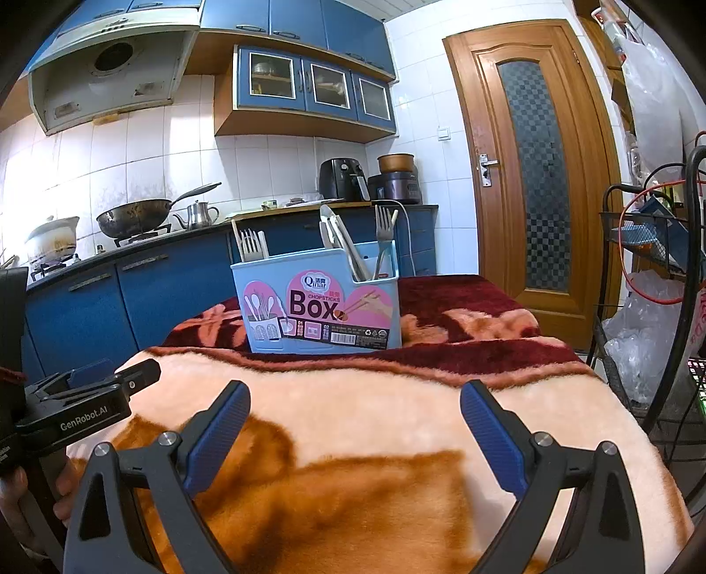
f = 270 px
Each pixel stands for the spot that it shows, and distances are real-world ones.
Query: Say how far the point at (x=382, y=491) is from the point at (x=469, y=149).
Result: Around 1.560 meters
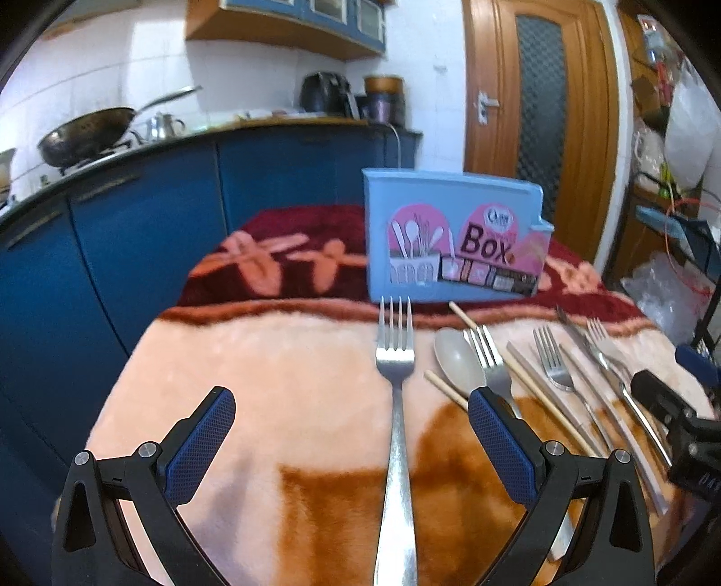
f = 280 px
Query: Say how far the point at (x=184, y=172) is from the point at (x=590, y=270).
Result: Around 0.808 meters
